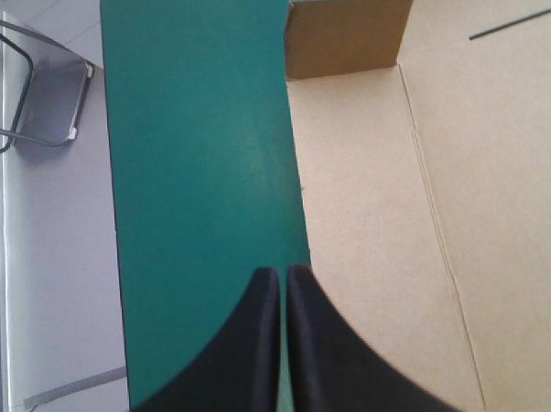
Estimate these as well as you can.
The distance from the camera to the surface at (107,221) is 1799 millimetres.
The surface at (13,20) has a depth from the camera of 2152 millimetres.
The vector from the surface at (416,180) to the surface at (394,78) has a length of 91 millimetres.
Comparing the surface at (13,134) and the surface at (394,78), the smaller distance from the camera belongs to the surface at (394,78).
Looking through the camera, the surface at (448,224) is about 345 millimetres away.
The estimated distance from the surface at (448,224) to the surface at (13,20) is 2451 millimetres.
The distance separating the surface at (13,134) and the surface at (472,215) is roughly 2186 millimetres.
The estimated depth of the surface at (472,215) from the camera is 338 millimetres.
